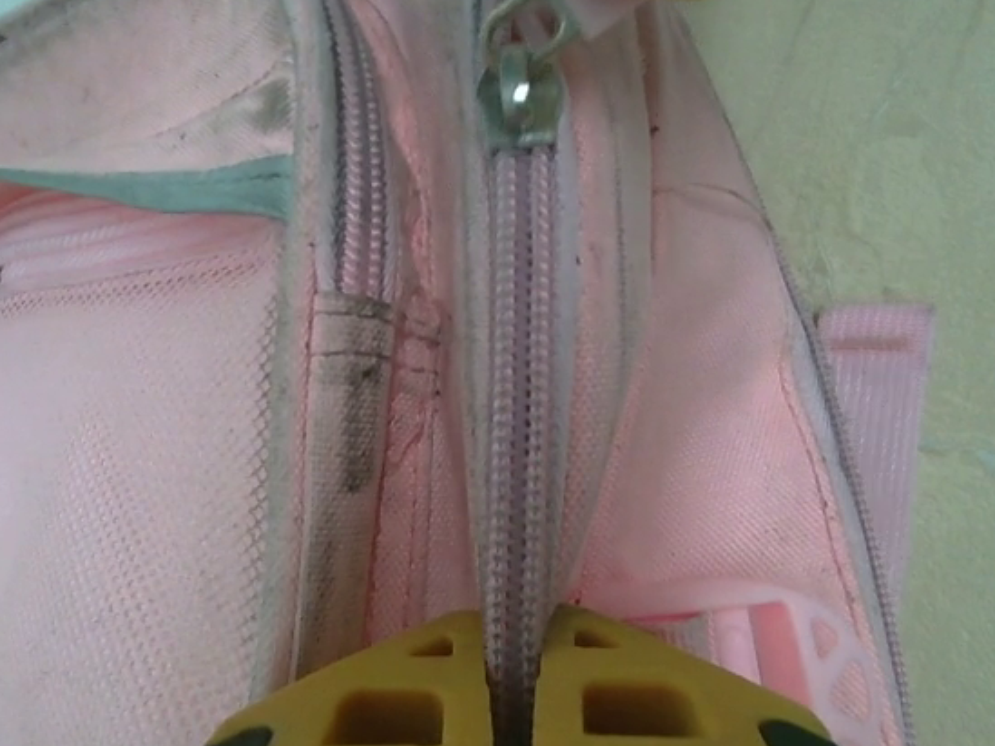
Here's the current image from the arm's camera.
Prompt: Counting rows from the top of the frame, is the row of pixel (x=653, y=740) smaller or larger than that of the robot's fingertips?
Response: larger

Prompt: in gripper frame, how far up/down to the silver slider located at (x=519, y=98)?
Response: 66 mm up

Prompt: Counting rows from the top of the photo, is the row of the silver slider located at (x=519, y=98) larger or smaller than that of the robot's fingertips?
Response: smaller

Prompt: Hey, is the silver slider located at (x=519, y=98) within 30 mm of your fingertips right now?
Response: no

